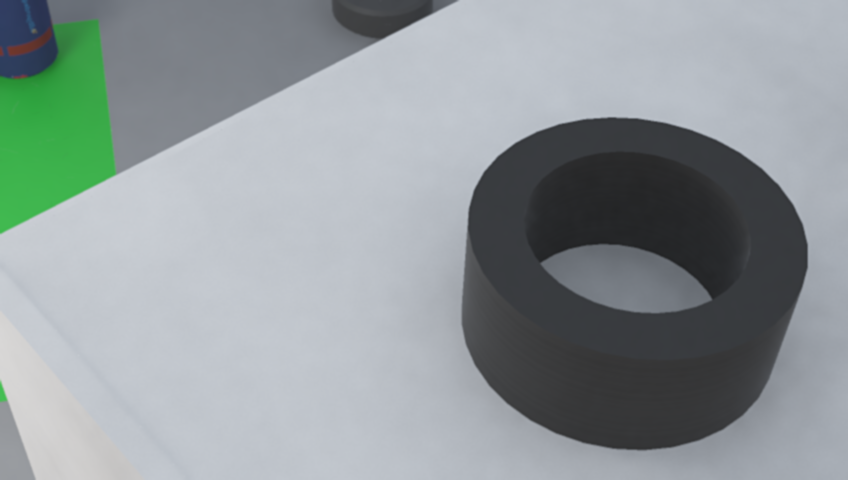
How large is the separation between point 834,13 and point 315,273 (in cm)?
29.1

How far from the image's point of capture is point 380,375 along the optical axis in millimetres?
435

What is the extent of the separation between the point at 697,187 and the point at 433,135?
0.407 ft

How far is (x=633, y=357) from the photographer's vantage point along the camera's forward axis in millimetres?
382

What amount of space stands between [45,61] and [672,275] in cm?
91.4

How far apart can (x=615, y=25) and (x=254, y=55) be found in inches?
29.35

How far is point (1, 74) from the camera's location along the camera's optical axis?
48.30 inches

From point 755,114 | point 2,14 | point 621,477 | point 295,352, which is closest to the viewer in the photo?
point 621,477

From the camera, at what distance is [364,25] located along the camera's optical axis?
1.28 metres

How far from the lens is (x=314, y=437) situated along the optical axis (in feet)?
1.37

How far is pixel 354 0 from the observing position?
4.213 ft

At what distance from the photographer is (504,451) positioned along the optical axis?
415 mm

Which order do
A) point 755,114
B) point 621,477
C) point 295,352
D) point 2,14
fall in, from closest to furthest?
point 621,477 → point 295,352 → point 755,114 → point 2,14

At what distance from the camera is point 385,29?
1285 millimetres

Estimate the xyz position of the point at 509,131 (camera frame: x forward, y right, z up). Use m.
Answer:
(0.527, 0.036, 0.046)

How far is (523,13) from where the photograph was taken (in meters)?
0.58

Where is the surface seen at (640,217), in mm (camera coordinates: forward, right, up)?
(469, 81, 8)

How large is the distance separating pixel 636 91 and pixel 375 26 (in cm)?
76.5

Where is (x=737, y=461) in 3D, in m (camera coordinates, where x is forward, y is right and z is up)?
(0.414, 0.104, -0.073)

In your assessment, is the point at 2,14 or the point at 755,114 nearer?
the point at 755,114

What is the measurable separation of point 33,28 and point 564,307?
0.94m

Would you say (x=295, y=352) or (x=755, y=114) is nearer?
(x=295, y=352)
